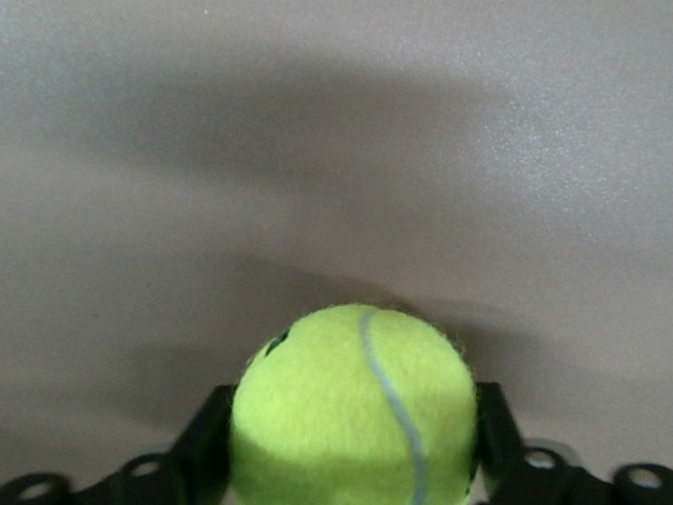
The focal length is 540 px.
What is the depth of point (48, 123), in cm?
16.3
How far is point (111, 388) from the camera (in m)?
0.18
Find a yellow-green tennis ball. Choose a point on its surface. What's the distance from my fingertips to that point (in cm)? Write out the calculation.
Where the fingertips would meet: pixel (358, 407), depth ≈ 16.4 cm
Yellow-green tennis ball: pixel (355, 411), depth ≈ 12.0 cm
Forward = object depth - fingertip depth = 12.0 - 16.4 = -4.4 cm
Right of the fingertips ≈ 0.2 cm
Down from the fingertips ≈ -1.5 cm
Straight-line distance = √(forward² + right² + down²) = √((-4.4)² + 0.2² + (-1.5)²) = 4.7 cm
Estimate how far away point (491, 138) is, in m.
0.16
